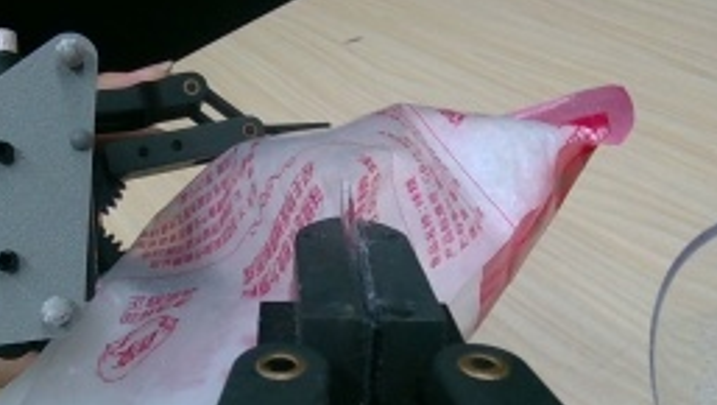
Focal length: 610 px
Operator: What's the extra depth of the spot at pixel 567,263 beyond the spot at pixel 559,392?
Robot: 5.0 centimetres
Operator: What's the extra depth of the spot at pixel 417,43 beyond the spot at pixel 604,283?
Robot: 18.7 centimetres
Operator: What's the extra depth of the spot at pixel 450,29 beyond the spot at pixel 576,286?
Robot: 19.5 centimetres
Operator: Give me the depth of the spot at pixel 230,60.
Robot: 52.1 centimetres
